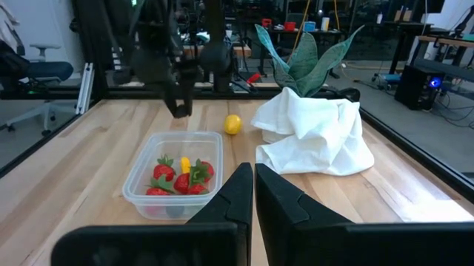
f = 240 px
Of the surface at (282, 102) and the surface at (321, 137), the surface at (282, 102) is higher.
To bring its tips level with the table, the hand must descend 7.2 in.
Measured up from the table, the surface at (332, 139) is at 2.7 in.
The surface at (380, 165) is 0.0 in above the table.
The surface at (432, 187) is 0.0 in above the table.
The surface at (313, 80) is 5.2 in above the table.
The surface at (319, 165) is 1.2 in above the table.
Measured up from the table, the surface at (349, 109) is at 3.4 in.
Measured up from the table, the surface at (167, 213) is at 0.7 in.
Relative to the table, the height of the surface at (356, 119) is 2.9 in.
